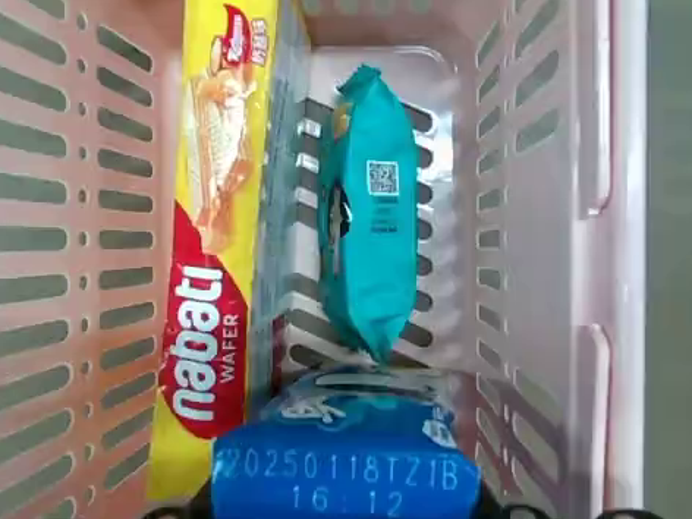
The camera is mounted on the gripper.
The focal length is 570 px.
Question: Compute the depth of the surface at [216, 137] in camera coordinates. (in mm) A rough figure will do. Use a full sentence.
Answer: The camera sees the surface at [216, 137] at a depth of 196mm.

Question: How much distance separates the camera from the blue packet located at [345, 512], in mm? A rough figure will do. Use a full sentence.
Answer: Seen from the camera, the blue packet located at [345, 512] lies at a depth of 117mm.

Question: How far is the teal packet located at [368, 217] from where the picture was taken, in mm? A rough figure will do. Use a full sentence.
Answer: In camera coordinates, the teal packet located at [368, 217] has a depth of 241mm.

